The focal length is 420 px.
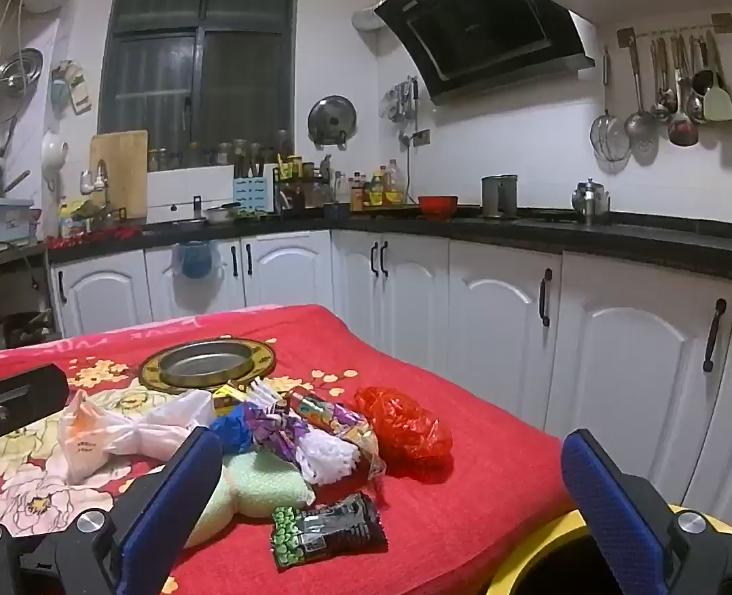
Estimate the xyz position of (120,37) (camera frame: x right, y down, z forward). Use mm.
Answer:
(-1472, -1544, 1788)

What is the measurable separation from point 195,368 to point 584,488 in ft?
1.781

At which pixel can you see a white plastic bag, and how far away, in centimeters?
[125, 436], 31.5 centimeters

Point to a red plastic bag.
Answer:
(407, 426)

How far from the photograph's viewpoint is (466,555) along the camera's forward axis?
23.8 centimetres

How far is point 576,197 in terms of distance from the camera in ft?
3.764

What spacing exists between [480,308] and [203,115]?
75.83 inches

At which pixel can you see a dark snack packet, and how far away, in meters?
(325, 531), 0.234 meters

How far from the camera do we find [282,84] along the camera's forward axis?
2.210 m

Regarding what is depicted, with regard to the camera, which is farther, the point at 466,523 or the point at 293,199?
the point at 293,199

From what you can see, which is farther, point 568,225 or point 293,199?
point 293,199

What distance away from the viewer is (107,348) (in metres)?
0.632

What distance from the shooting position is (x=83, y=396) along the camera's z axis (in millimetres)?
320

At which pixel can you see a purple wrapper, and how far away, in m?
[281, 433], 0.297 m

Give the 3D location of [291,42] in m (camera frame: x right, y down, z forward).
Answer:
(-0.470, -1.543, 2.158)

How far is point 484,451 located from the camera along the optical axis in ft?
1.127

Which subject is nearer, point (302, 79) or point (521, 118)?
point (521, 118)

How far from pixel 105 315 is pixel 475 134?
175.1 centimetres

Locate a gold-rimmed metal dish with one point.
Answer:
(206, 371)

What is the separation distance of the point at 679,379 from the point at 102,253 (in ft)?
6.040

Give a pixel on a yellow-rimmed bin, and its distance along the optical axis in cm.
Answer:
[505,585], 24.8 cm

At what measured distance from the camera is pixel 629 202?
1.128 metres

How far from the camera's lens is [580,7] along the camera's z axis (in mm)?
962
